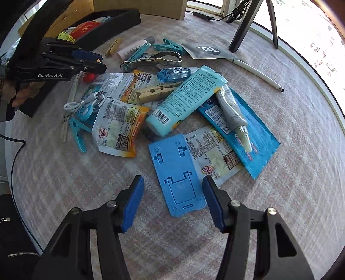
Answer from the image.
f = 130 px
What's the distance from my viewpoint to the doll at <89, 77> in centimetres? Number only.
16.1

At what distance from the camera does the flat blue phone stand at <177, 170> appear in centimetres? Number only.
12.3

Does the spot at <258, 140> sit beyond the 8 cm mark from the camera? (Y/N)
Y

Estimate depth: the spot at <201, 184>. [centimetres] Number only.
12.0

